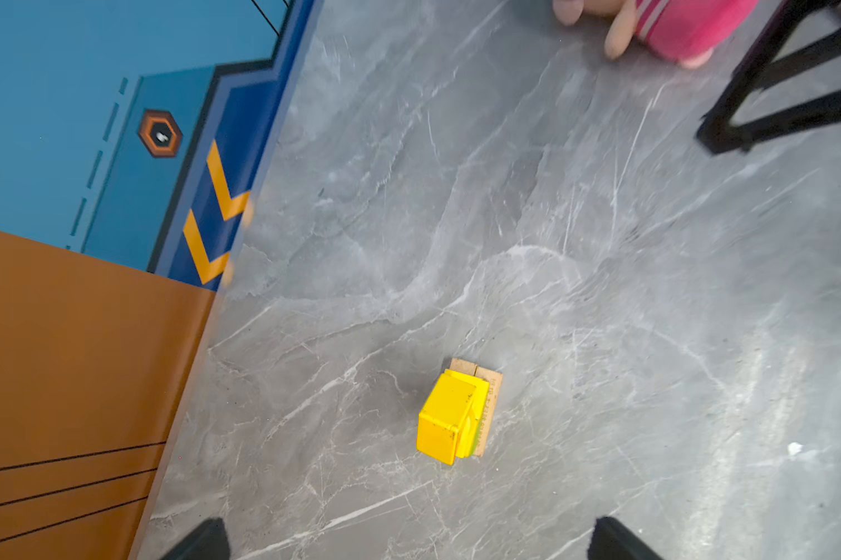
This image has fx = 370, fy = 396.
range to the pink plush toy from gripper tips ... 16 inches
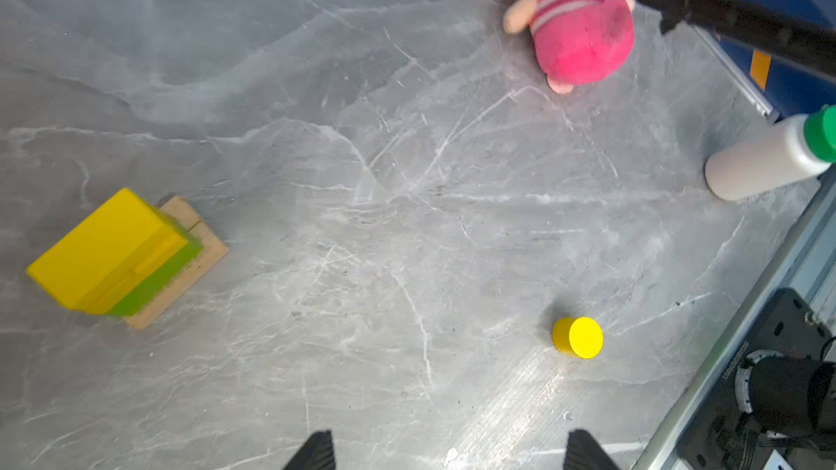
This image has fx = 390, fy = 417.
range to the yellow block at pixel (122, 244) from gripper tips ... 9 inches
